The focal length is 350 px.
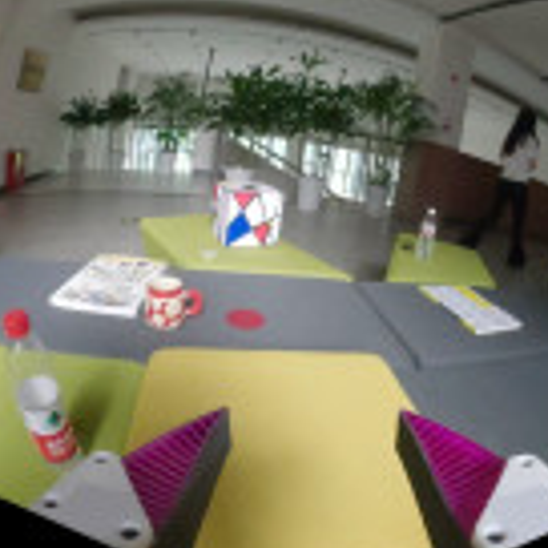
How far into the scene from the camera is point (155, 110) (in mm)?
5638

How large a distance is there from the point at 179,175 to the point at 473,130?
7.30 metres

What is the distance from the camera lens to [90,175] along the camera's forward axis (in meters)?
5.46

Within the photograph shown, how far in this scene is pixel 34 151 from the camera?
467.1cm

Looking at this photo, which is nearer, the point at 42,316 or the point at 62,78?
the point at 42,316

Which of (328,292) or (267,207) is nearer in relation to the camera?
(328,292)

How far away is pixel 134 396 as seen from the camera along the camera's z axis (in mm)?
521

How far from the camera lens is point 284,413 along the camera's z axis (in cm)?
48.4

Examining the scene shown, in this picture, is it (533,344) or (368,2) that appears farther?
(368,2)

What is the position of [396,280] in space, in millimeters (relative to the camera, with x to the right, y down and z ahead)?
(433, 20, 1198)

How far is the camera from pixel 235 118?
3.69 meters

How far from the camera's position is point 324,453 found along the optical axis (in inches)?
16.27

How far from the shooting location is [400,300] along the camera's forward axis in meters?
1.02

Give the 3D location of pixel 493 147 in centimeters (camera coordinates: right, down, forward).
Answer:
(588.8, -355.7, 782.2)

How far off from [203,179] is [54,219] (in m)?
3.37

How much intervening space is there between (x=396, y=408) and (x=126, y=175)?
6260 mm

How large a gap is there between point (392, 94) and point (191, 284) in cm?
403.1

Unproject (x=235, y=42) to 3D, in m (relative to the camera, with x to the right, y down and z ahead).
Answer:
(-0.957, -4.898, 6.272)

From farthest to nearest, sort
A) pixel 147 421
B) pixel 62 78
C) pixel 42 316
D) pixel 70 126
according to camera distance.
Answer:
pixel 70 126 → pixel 62 78 → pixel 42 316 → pixel 147 421

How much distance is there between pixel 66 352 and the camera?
1.951ft

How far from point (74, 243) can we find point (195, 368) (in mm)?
2259

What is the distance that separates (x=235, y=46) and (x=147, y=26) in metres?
2.15

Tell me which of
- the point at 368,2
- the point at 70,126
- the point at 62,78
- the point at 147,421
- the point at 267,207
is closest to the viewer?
the point at 147,421
